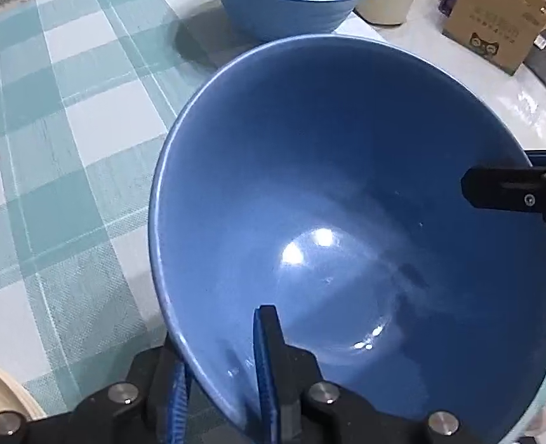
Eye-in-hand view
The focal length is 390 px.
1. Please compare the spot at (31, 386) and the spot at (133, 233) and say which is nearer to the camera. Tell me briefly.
The closer one is the spot at (31, 386).
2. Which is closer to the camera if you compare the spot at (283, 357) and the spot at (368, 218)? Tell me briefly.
The nearer one is the spot at (283, 357).
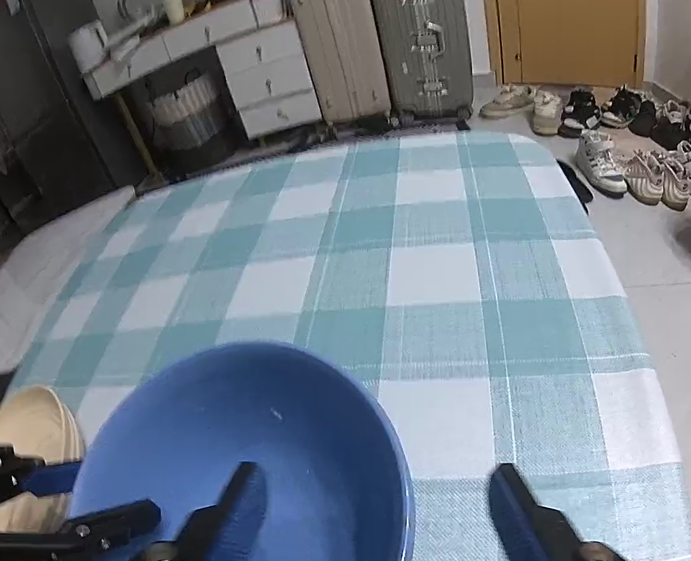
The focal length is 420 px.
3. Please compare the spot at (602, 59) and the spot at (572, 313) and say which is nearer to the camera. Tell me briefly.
The closer one is the spot at (572, 313).
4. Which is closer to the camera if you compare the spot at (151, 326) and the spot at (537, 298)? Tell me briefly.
The nearer one is the spot at (537, 298).
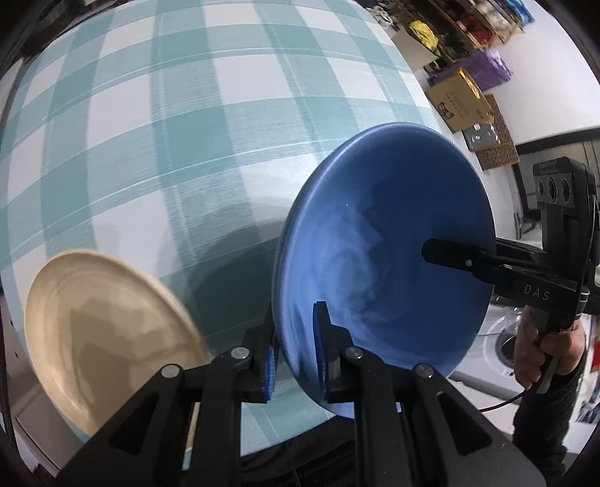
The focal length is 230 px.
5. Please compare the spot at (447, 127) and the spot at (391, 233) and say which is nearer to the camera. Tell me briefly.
The closer one is the spot at (391, 233).
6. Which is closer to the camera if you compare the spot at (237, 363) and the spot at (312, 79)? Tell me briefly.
The nearer one is the spot at (237, 363).
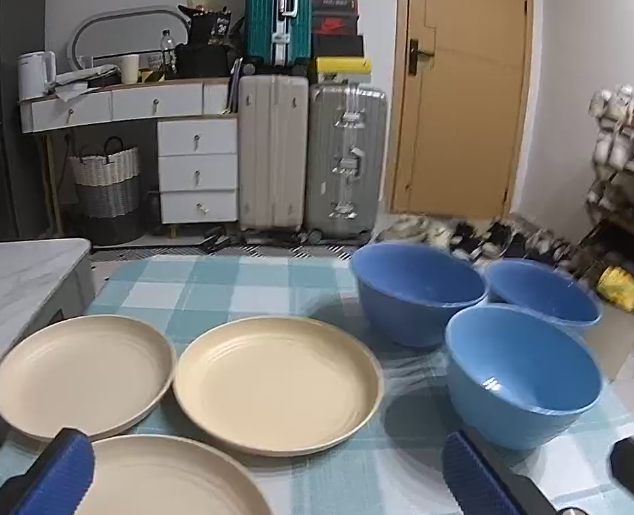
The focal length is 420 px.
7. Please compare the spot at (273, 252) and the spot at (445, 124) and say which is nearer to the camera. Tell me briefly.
The closer one is the spot at (273, 252).
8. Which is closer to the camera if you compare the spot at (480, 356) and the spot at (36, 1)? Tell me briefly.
The nearer one is the spot at (480, 356).
